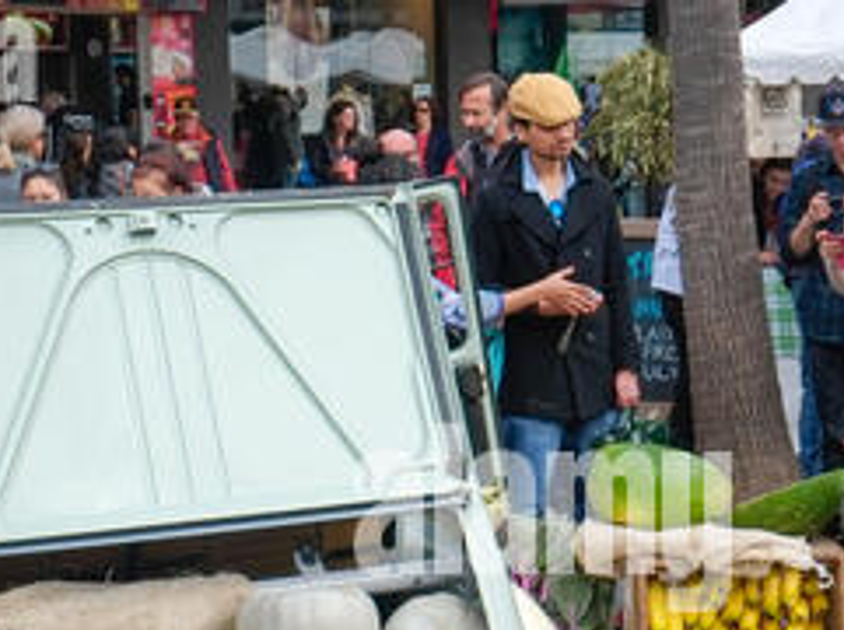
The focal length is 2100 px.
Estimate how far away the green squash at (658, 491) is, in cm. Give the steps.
Edges: (585, 486), (731, 486)
Real size ≈ 38.8 cm
Size in the image = 731 − 585 = 146 px
Distance from the camera = focal length × real size ÷ size in the image = 2100 × 38.8 ÷ 146 = 558.1 cm
